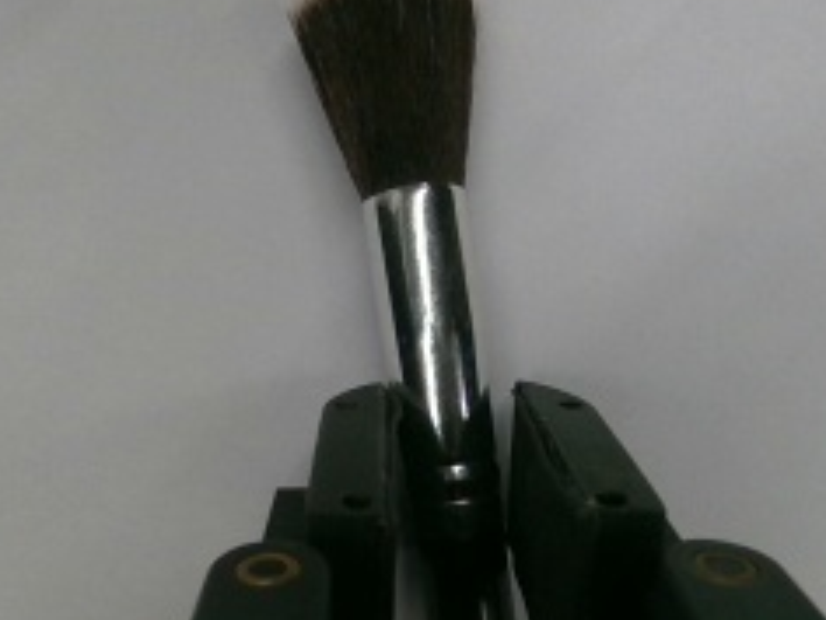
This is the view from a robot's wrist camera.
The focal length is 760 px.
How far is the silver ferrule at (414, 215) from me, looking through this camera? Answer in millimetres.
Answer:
That's 88 millimetres.
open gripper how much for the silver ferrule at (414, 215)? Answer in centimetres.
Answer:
Around 1.0 centimetres, I'd say.
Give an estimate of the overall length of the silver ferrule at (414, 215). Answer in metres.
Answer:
Around 0.030 metres, longest side.
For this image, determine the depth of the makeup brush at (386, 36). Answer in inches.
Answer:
It's roughly 3.4 inches from the lens.
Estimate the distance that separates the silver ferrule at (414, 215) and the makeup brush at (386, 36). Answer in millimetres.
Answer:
I get 21 millimetres.
